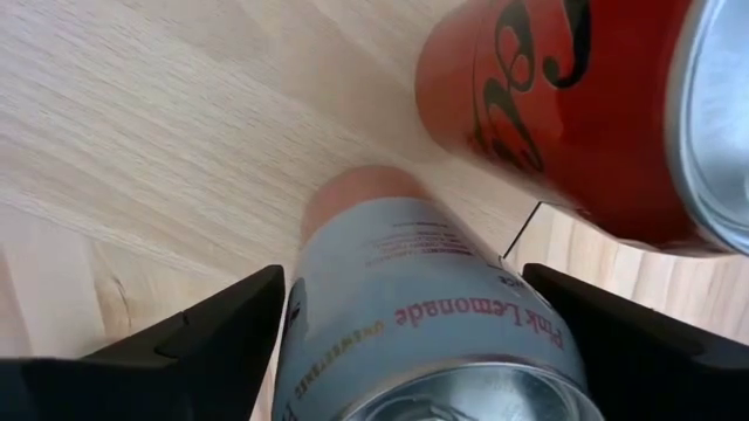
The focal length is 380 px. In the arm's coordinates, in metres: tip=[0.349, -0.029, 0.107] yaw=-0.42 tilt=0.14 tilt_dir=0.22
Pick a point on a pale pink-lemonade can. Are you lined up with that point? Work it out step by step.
Pale pink-lemonade can: at (433, 316)
Going straight down, the gripper lands at: (408, 277)
Error right in the image: about -0.004 m
Error up in the image: about 0.010 m (measured in the arm's xy plane; from this camera angle, the point appears below the landing spot)
Image right, in the arm's axes = (cos(yaw), sin(yaw)) = (cos(-0.42), sin(-0.42)) = (0.913, -0.408)
Image up, in the arm's axes = (-sin(yaw), cos(yaw)) = (0.408, 0.913)
Move = error right * image right + error up * image up = -0.004 * (0.913, -0.408) + 0.010 * (0.408, 0.913) = (0.000, 0.011) m
New position = tip + move = (0.349, -0.029) + (0.000, 0.011) = (0.349, -0.018) m
Length of the move = sqrt(0.000^2 + 0.011^2) = 0.011 m
Lined up (within 0.02 m)? 0.011 < 0.02, so yes
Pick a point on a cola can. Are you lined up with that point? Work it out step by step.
Cola can: at (562, 105)
Going straight down, the gripper lands at: (408, 277)
Error right in the image: about 0.018 m
Error up in the image: about 0.048 m
Image right, in the arm's axes = (cos(yaw), sin(yaw)) = (cos(-0.42), sin(-0.42)) = (0.913, -0.408)
Image up, in the arm's axes = (-sin(yaw), cos(yaw)) = (0.408, 0.913)
Move = error right * image right + error up * image up = 0.018 * (0.913, -0.408) + 0.048 * (0.408, 0.913) = (0.036, 0.036) m
New position = tip + move = (0.349, -0.029) + (0.036, 0.036) = (0.385, 0.007) m
Length of the move = sqrt(0.036^2 + 0.036^2) = 0.051 m
Lined up (within 0.02 m)? 0.051 >= 0.02, so no
